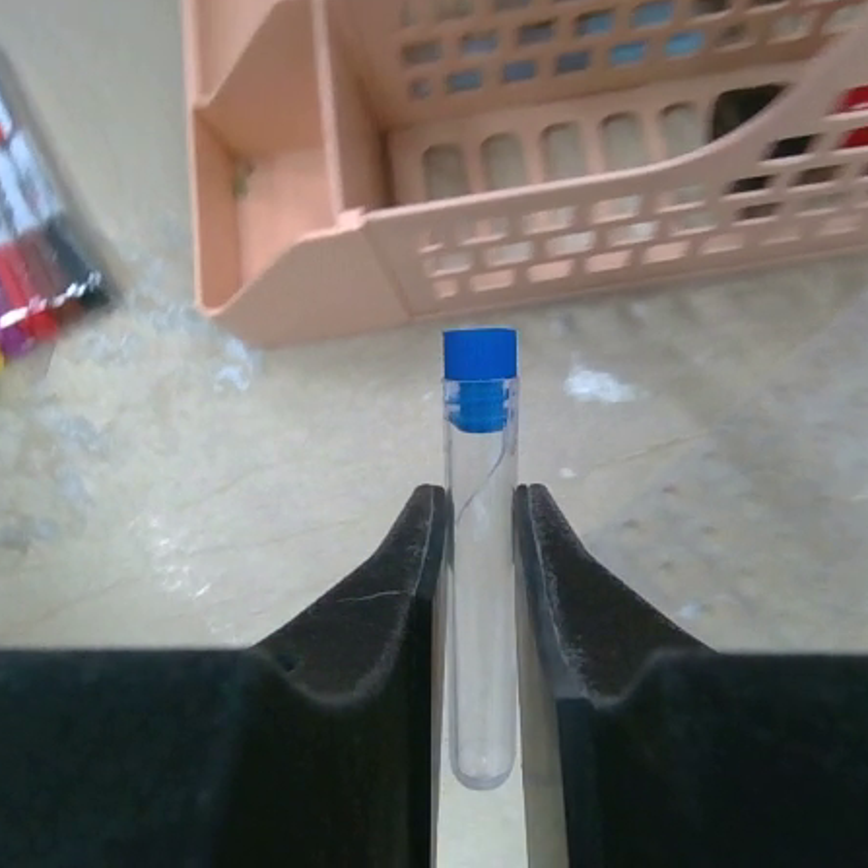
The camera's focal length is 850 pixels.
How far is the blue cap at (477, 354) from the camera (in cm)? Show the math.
True size ≈ 1.2 cm
Edges: (446, 356), (518, 352)
Apparent size = √((518 - 446)² + (356 - 352)²) = 72 px
Distance from the camera = focal length · true size / apparent size = 850 · 1.2 / 72 = 14.2 cm
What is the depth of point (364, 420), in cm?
32.0
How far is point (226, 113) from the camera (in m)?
0.31
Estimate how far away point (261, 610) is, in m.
0.31
